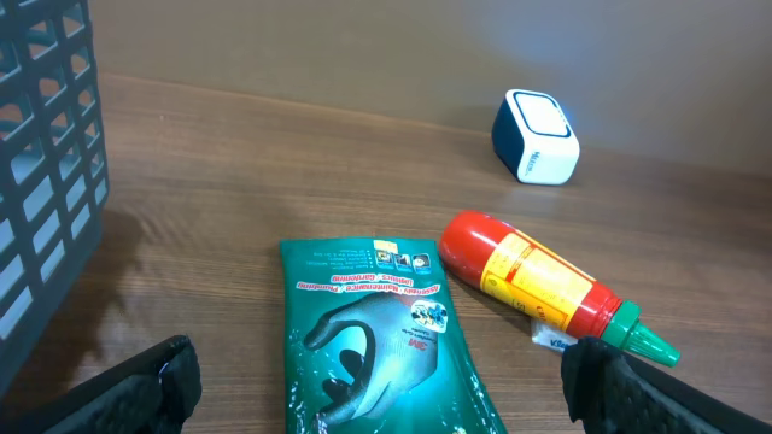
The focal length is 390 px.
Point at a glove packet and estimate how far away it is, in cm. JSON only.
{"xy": [381, 374], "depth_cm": 24.6}
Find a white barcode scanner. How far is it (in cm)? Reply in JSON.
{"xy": [534, 139], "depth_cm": 50.6}
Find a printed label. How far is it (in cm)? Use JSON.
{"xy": [528, 279], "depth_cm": 29.7}
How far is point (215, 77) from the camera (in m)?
0.558
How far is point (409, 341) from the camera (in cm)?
27.0
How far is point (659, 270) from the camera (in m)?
0.436
